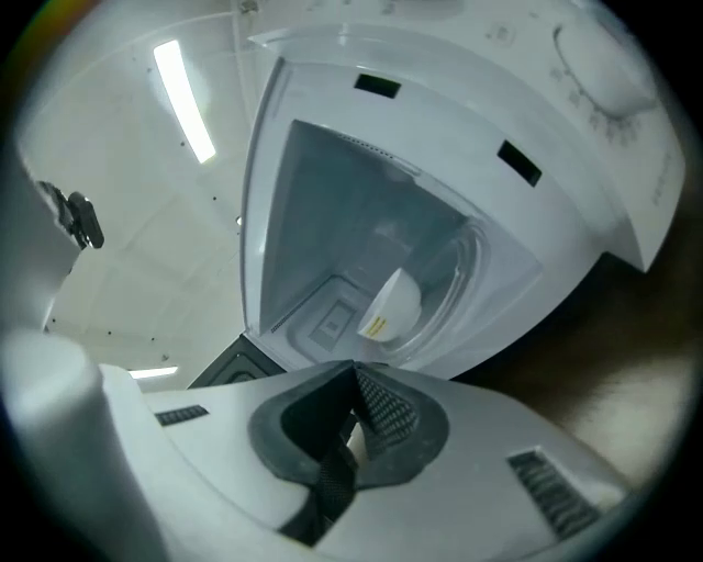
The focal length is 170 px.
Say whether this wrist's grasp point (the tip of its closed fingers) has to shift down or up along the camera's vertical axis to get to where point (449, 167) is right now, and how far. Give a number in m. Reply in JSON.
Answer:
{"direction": "up", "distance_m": 0.107}

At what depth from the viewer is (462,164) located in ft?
0.200

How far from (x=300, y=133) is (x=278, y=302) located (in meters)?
0.207

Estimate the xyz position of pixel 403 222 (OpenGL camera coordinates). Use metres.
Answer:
(0.104, 0.118, -0.326)

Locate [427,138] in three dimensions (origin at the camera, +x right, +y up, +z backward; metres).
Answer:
(0.036, 0.068, -0.062)

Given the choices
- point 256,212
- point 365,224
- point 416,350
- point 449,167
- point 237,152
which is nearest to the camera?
point 449,167

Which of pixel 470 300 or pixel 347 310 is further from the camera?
pixel 347 310

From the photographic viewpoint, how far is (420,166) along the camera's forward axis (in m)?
0.071

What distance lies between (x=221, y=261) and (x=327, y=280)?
3727 millimetres

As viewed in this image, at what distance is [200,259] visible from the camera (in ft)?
8.156

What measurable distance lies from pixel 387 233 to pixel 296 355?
297 millimetres

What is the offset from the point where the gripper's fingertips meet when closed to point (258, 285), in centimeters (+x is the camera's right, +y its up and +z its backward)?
(-9.6, 4.6, -6.0)

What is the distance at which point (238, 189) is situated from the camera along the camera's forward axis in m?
2.440

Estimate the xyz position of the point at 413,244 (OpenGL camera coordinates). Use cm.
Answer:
(13.0, 7.6, -34.5)

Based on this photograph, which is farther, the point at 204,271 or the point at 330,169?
the point at 204,271

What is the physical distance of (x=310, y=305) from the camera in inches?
13.17

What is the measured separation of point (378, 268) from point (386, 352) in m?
0.232

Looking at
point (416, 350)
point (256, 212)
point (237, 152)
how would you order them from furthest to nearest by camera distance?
point (237, 152), point (416, 350), point (256, 212)

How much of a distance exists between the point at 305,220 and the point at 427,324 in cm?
16.6

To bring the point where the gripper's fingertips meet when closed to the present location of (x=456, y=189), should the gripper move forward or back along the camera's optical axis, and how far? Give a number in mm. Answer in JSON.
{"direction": "back", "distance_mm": 37}

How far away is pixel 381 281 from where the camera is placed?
0.416 meters

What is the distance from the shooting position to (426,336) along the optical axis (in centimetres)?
15.1

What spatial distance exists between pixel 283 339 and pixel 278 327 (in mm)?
23

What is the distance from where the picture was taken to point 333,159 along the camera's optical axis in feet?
0.422

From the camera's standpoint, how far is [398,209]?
1.031 ft

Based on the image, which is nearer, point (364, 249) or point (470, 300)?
point (470, 300)

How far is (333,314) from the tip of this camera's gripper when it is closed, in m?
0.266
